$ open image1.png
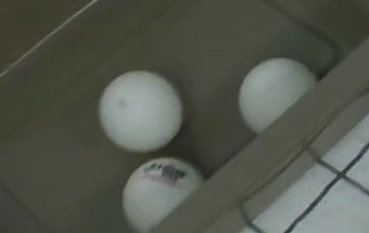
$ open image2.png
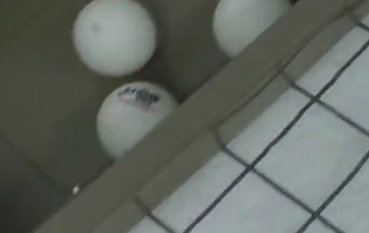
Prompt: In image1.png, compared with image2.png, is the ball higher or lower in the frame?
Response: Lower

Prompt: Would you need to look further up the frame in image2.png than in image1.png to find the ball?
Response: Yes

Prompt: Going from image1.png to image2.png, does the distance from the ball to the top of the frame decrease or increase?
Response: Decrease

